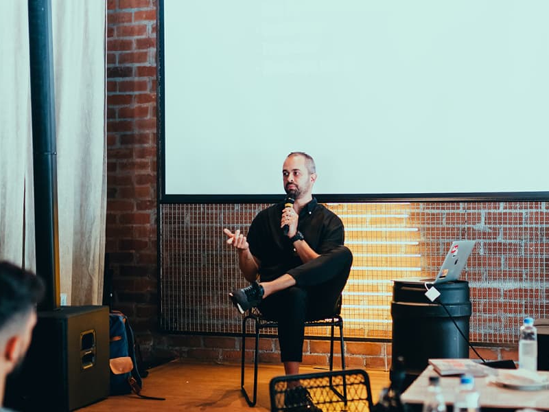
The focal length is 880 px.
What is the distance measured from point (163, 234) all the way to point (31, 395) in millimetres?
1716

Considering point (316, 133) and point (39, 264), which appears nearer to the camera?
point (39, 264)

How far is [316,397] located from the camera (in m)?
4.73

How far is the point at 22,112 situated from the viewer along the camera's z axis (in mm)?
4661

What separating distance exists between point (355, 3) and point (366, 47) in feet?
0.91

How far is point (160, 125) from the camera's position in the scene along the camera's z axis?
5837 millimetres

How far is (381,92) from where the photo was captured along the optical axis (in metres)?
5.39

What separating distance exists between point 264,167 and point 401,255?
40.4 inches

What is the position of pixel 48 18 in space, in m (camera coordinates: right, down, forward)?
(-1.17, -0.97, 4.58)

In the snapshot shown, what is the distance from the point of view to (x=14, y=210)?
4552mm

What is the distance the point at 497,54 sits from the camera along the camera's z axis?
5.16 m

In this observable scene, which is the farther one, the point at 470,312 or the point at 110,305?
the point at 110,305

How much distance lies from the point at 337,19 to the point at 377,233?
53.4 inches

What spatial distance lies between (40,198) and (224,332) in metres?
1.75

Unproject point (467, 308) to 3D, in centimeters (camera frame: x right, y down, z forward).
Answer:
(101, 54, 458)

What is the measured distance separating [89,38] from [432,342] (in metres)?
2.77

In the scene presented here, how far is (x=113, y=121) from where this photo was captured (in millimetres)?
6003

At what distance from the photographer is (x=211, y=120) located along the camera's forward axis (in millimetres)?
5717

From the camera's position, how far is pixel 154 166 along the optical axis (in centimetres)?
592

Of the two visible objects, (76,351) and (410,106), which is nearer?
(76,351)

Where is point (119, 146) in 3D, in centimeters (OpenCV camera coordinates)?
(-105, -40, 600)
